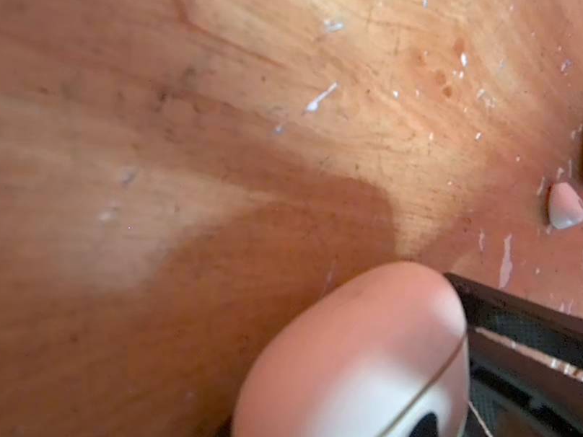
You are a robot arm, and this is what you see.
Question: What distance is the spot at (x=54, y=116) from the camera at, in m? Digits only.
Answer: 0.069

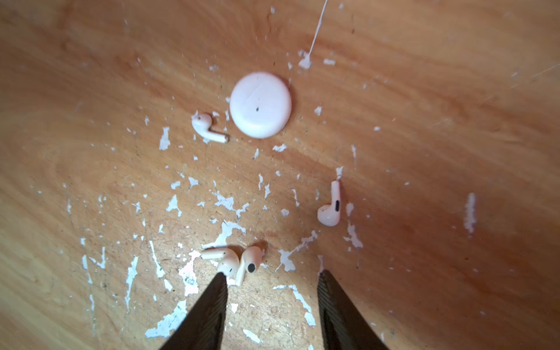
Question: What distance is the spot at (x=197, y=283) from the camera at, in m? Digits only.
Answer: 0.157

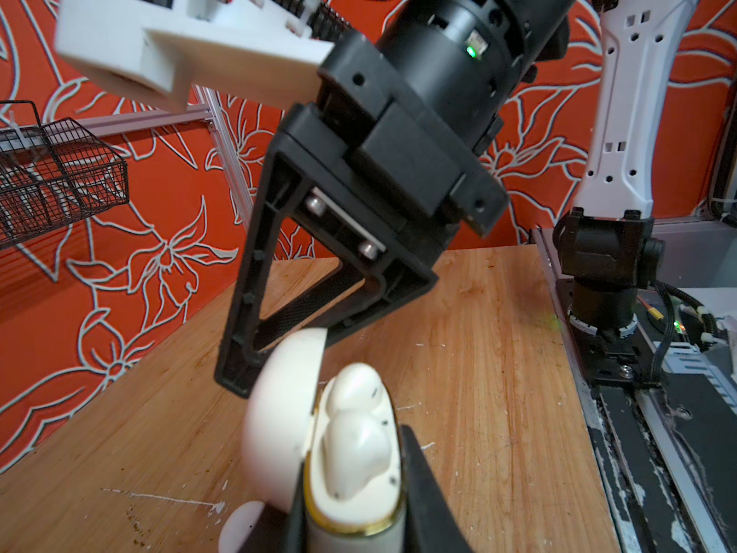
Question: What distance is the spot at (x=316, y=424) from the camera at, in m? Digits only.
Answer: 0.076

